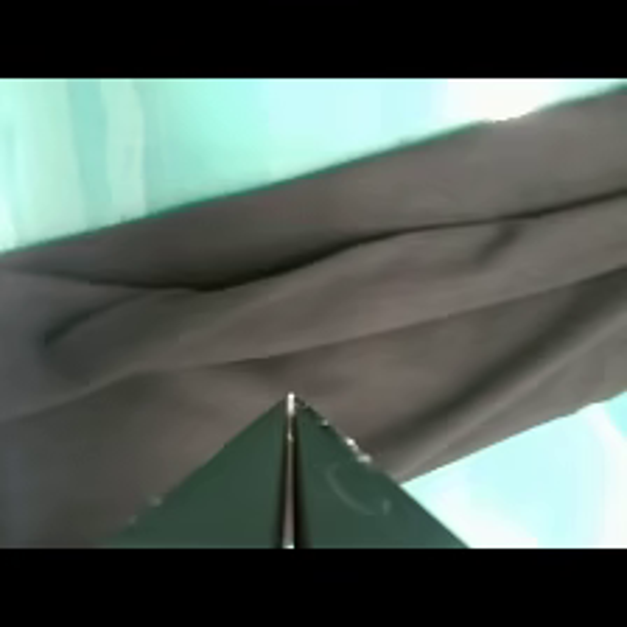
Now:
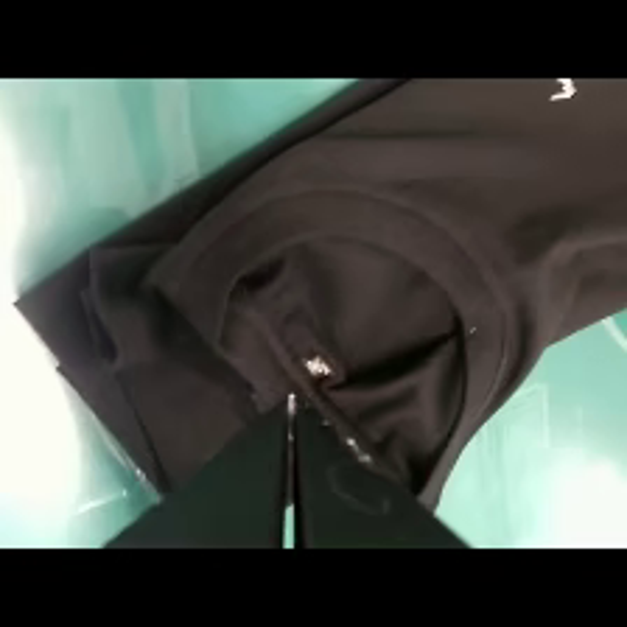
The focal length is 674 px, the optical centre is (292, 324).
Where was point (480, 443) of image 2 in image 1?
hidden
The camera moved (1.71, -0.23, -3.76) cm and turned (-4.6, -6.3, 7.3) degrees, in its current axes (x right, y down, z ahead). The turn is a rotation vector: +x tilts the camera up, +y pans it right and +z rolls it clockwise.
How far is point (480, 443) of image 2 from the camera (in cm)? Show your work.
Same point in image 1: hidden, so can't triangulate
Estimated depth ≈ 42.1 cm
